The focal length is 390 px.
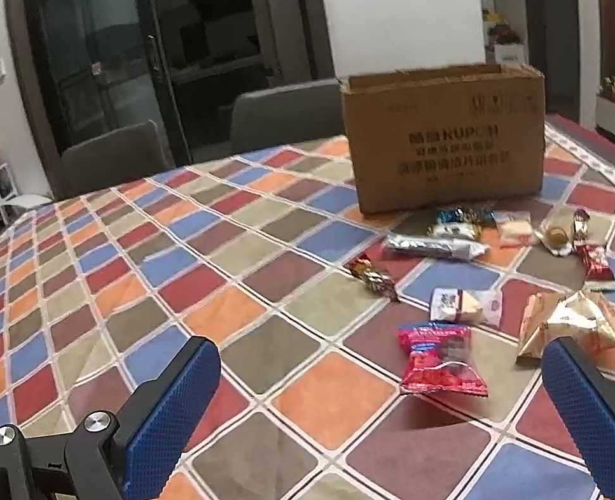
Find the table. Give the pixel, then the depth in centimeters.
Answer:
[68, 304], 45.6 centimeters

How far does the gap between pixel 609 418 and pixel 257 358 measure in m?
0.280

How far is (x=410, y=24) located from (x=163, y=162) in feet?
3.296

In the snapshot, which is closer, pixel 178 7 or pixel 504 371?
pixel 504 371

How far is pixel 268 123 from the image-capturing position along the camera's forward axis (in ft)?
2.785

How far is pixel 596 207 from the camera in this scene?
1.204 feet

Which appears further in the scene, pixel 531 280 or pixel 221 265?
pixel 221 265

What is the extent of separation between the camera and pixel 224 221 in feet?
1.799

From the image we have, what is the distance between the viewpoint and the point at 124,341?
36.8 centimetres

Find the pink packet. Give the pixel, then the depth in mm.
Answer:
[440, 358], 243 mm

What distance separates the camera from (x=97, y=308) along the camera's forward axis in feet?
1.415

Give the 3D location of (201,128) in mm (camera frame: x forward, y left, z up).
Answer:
(3507, 1040, 1116)

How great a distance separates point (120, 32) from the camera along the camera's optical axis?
55.82 inches

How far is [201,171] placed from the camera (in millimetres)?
776

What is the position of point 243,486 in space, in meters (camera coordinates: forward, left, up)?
(0.219, 0.047, -0.151)

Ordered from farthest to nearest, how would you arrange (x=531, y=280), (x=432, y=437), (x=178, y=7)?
(x=178, y=7) > (x=531, y=280) > (x=432, y=437)

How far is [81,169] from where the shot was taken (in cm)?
93.9

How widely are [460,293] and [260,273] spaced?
209 millimetres

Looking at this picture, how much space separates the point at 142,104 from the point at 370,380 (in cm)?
173.8
